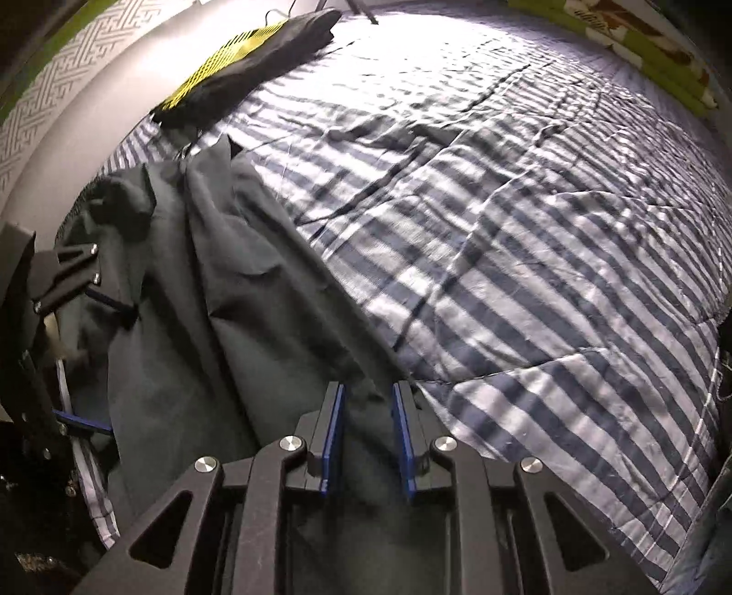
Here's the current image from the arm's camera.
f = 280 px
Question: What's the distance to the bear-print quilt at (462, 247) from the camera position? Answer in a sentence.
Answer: This photo doesn't show any bear-print quilt.

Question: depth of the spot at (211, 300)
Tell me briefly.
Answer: About 14.5 centimeters from the camera.

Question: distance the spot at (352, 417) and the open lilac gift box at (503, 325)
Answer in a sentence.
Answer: The camera can't see the open lilac gift box from here.

